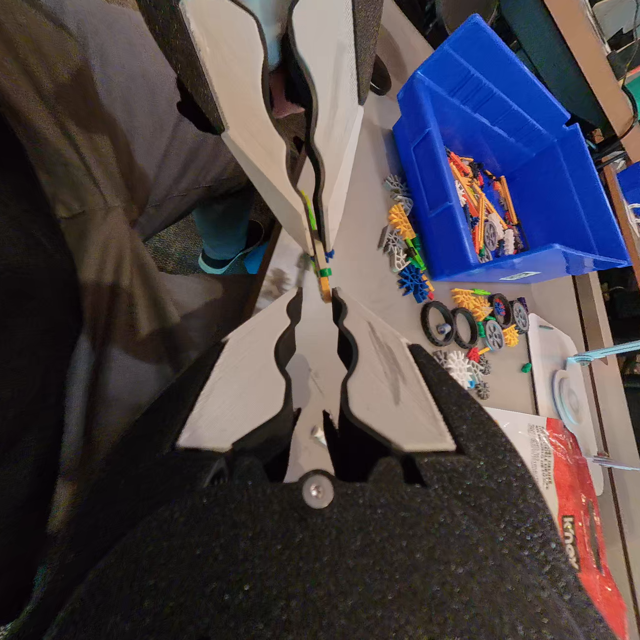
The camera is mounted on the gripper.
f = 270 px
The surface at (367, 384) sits 0.079 metres from the camera.
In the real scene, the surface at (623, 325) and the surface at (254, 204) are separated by 2.037 metres, point to point.
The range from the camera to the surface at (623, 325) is 1.488 metres.
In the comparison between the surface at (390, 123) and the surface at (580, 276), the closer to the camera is the surface at (390, 123).
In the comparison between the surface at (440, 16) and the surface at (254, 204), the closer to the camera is the surface at (440, 16).
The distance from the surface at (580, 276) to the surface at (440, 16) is 0.573 metres.
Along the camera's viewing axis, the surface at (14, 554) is 0.124 metres out.
